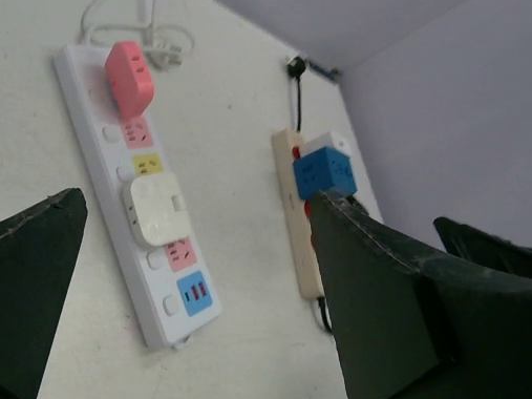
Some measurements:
> Is the pink plug at (132, 88) still farther away than 130mm along the line the tool tip is pointing?
A: No
B: Yes
B
> Measure how far the white power strip at (168, 277) is from the gripper's fingertips.
A: 244mm
B: 164mm
A
> Which way is the white plug at (153, 198) from the fingertips, left or right, and how far?
A: left by 46mm
B: right by 46mm
A
> How far must I translate sideways so my jaws align with the pink plug at (132, 88)?
A: left by 67mm
B: right by 67mm
A
> By how much should the gripper move forward to bring its tips level with the white plug at (153, 198)?
A: 25mm
B: 264mm
C: 121mm
D: 55mm
C
